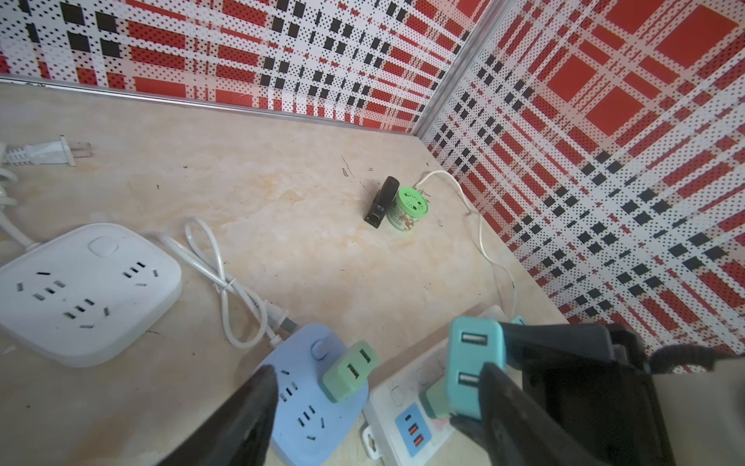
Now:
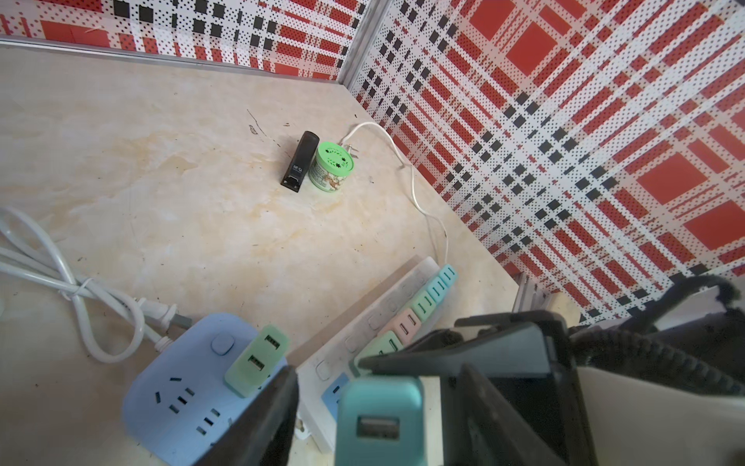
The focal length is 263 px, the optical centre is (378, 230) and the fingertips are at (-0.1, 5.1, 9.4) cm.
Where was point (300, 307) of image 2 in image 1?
[375, 333]
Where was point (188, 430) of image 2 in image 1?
[292, 419]
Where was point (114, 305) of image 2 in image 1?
[248, 302]
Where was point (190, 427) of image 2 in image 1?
[293, 416]
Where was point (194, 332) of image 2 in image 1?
[299, 336]
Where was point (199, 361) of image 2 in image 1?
[302, 361]
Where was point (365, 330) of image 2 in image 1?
[435, 366]
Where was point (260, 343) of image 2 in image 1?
[355, 355]
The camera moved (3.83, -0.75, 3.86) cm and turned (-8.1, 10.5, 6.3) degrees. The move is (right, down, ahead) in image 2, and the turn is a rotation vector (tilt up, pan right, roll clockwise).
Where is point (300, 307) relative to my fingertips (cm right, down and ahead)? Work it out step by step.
In image 1: (375, 333)
Lens distortion: small
Without the rotation = (375, 333) rotated by (8.1, -10.5, -6.3) degrees = (336, 296)
Disparity in x = 336 - 300 = 36 px
Pixels from centre = 336 - 378 = -42 px
Depth = (focal length * move right - pixels from centre * move ahead) / disparity = (263 * 3.83 - (-42) * 3.86) / 36 = (1007.29 - (-162.12)) / 36 = 1169.41 / 36 = 32.5 cm
Right of the camera ~ -9.7 cm
Down from the camera ~ 9.0 cm
From the fingertips = (right, down, depth) - fingertips = (-9.7, 9.0, 32.5) - (-0.1, 5.1, 9.4) = (-9.6, 3.9, 23.1) cm
Between the fingers? no
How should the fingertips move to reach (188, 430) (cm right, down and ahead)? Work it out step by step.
In image 1: (292, 419)
Lens distortion: small
Without the rotation = (292, 419) rotated by (8.1, -10.5, -6.3) degrees = (265, 388)
Disparity in x = 265 - 188 = 77 px
Pixels from centre = 265 - 378 = -113 px
Depth = (focal length * move right - pixels from centre * move ahead) / disparity = (263 * 3.83 - (-113) * 3.86) / 77 = (1007.29 - (-436.18)) / 77 = 1443.47 / 77 = 18.7 cm
Right of the camera ~ -13.6 cm
Down from the camera ~ 13.4 cm
From the fingertips = (right, down, depth) - fingertips = (-13.6, 13.4, 18.7) - (-0.1, 5.1, 9.4) = (-13.5, 8.3, 9.3) cm
Between the fingers? no
